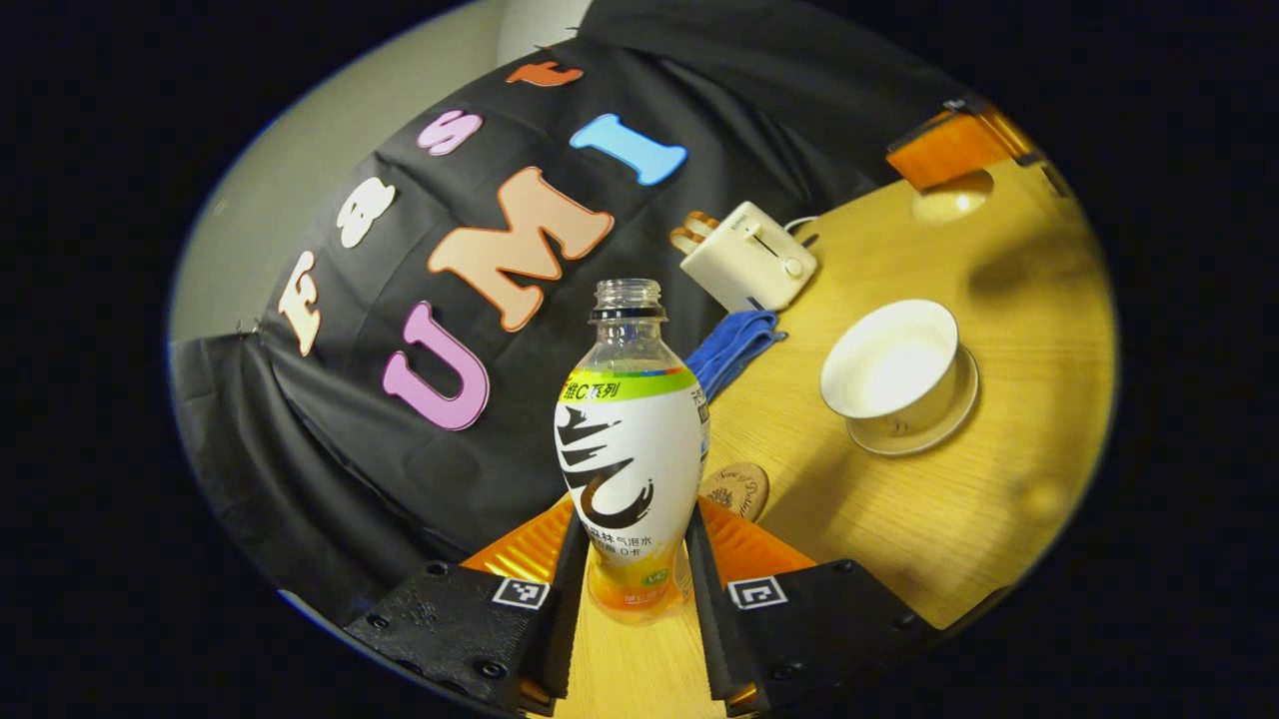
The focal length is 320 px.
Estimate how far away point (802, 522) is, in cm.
14.2
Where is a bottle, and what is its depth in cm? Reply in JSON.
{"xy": [633, 417], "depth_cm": 9.1}
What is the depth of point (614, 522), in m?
0.10
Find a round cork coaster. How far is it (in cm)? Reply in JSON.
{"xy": [734, 487], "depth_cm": 21.1}
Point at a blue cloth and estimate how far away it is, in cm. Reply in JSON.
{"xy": [743, 336], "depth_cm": 42.1}
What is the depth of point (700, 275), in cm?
49.3
